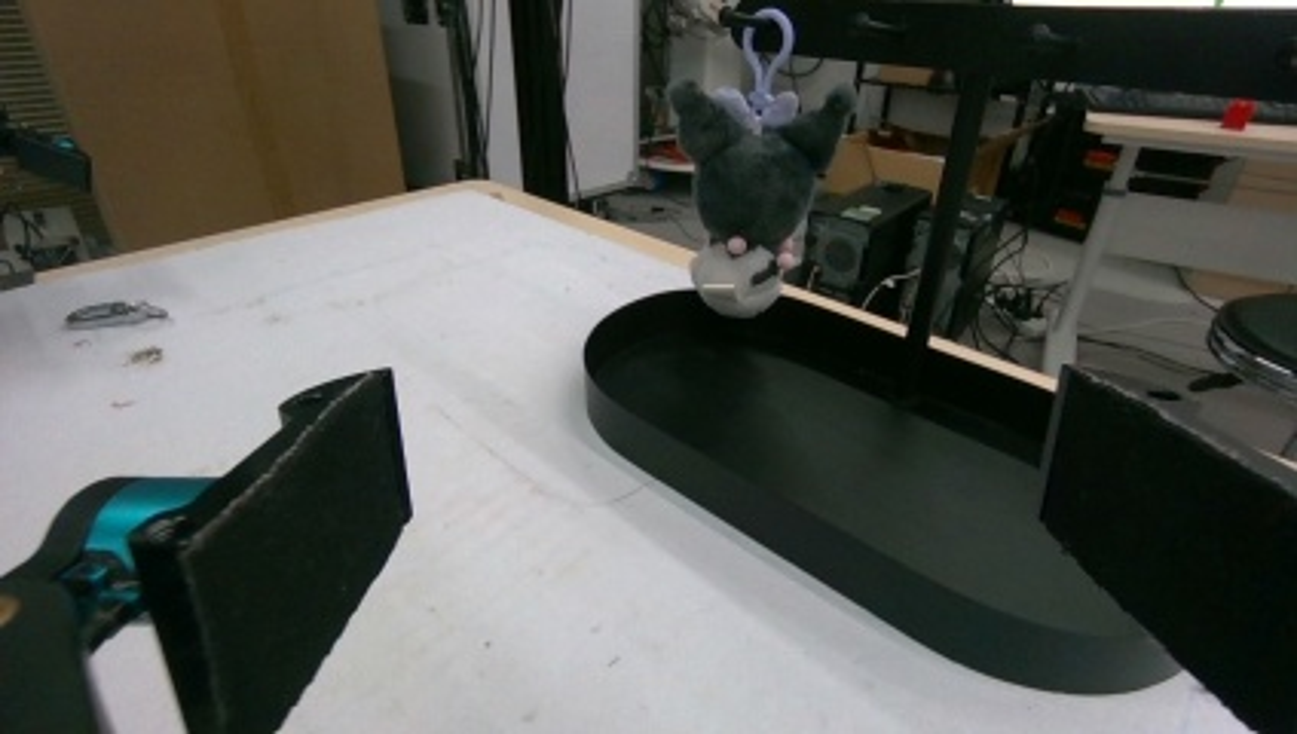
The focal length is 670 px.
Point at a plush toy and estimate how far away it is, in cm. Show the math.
Position in the image: (760, 151)
Endpoints: (754, 314), (762, 112)
Span in the image = sqrt((762 - 754)^2 + (314 - 112)^2) = 202 px
Physical span: about 10.6 cm
Distance = focal length * physical span / span in the image = 670 * 10.6 / 202 = 35.2 cm
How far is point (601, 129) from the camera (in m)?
2.65
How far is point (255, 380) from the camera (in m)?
0.38
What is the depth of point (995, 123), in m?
2.49
